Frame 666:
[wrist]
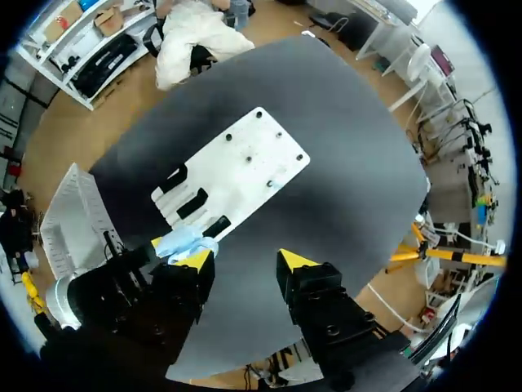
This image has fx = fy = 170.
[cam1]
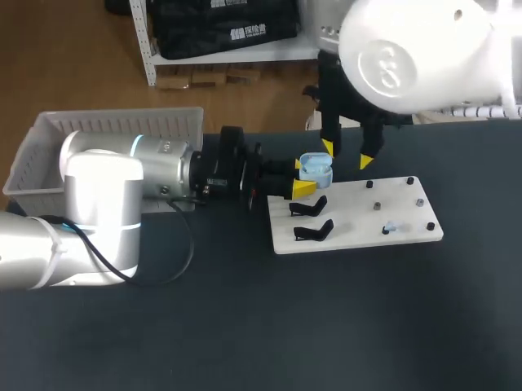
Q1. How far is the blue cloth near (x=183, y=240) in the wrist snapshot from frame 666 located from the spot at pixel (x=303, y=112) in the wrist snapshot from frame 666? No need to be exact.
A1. approx 35 cm

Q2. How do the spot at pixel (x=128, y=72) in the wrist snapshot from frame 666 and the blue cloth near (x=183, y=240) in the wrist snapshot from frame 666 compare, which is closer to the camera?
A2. Closer: the blue cloth near (x=183, y=240) in the wrist snapshot from frame 666

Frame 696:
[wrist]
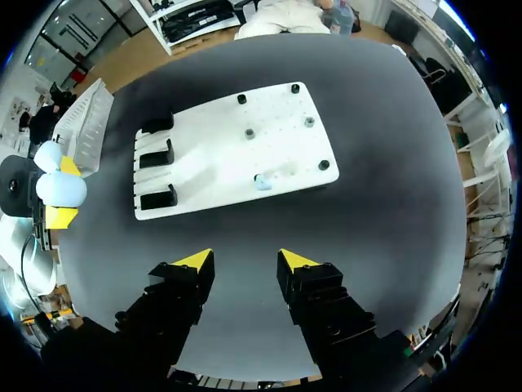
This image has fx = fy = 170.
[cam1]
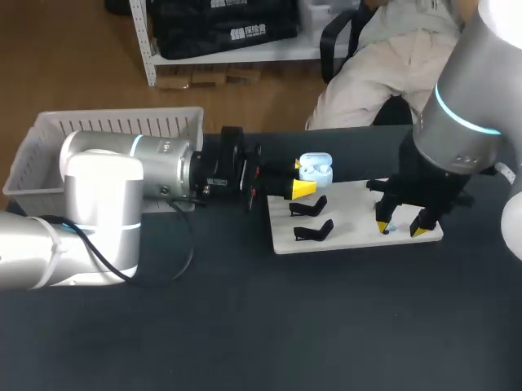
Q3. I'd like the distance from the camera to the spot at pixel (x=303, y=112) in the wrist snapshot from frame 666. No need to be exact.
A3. That's 35 cm.

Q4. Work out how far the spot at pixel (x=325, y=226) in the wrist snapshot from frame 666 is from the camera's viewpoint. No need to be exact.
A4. Its depth is about 33 cm.

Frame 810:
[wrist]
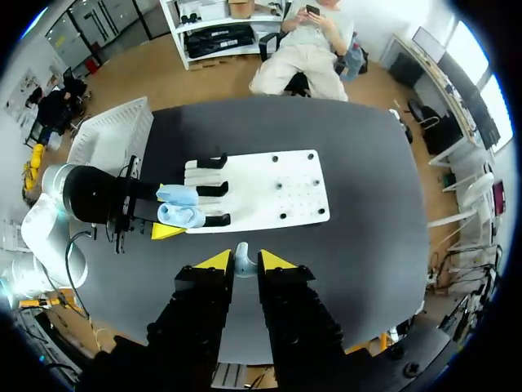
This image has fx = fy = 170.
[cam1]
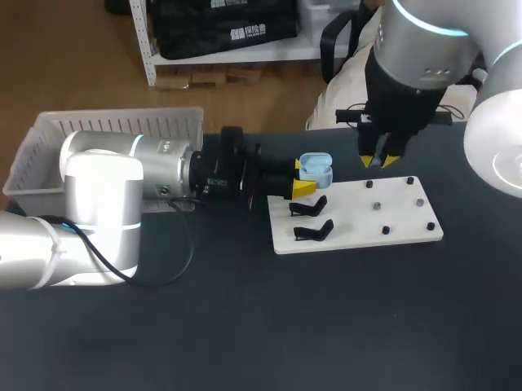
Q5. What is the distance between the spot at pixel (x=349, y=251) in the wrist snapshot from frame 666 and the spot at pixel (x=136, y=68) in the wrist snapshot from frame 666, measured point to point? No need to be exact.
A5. Straight line: 219 cm.

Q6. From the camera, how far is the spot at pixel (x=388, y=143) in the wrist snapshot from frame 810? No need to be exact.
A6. Approximately 38 cm.

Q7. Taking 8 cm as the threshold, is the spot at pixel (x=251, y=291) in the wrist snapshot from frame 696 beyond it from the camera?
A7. yes

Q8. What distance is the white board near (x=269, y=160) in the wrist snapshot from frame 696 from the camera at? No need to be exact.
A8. The white board near (x=269, y=160) in the wrist snapshot from frame 696 sits about 21 cm away.

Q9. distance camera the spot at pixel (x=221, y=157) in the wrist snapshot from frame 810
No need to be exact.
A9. Its depth is about 34 cm.

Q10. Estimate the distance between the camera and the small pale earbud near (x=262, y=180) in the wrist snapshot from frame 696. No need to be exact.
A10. Somewhere near 20 cm.

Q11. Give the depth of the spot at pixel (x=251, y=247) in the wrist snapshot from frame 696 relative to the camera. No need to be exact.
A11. The camera is 20 cm from the spot at pixel (x=251, y=247) in the wrist snapshot from frame 696.

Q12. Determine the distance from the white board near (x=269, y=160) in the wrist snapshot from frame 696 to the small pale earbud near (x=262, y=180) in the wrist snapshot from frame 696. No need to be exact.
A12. I'd say 3 cm.

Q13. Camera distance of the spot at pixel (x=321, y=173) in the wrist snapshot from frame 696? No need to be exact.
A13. Roughly 20 cm from the viewpoint.

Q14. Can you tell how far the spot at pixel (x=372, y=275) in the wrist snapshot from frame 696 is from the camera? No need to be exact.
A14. It's about 17 cm away.

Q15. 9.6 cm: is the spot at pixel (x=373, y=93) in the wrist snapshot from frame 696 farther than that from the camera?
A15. yes

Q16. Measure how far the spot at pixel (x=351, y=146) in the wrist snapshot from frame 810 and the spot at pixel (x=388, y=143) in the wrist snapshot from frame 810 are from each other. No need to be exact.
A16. Looks like 15 cm.

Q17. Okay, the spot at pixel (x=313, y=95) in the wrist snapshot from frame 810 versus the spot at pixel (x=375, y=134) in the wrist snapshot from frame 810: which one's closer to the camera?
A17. The nearer one is the spot at pixel (x=375, y=134) in the wrist snapshot from frame 810.

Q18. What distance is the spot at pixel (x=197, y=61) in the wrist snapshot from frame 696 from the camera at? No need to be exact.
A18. Roughly 27 cm.

